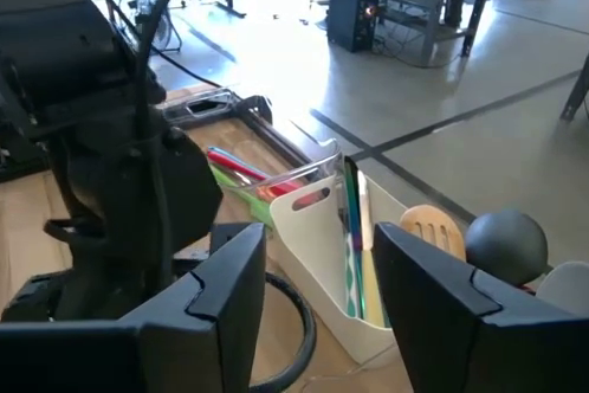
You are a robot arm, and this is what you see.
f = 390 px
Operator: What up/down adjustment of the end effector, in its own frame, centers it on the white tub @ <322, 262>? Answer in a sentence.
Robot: To bring the jaws onto the white tub @ <322, 262> vertically in the wrist view, the gripper should travel 7.9 in down.
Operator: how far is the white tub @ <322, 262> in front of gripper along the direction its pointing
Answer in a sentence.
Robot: The approach-axis offset between the TCP and the white tub @ <322, 262> is 11.7 in.
